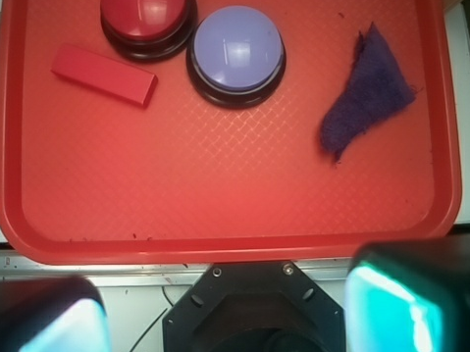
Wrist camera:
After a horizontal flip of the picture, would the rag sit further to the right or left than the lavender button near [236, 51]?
left

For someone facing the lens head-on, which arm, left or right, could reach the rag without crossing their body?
left

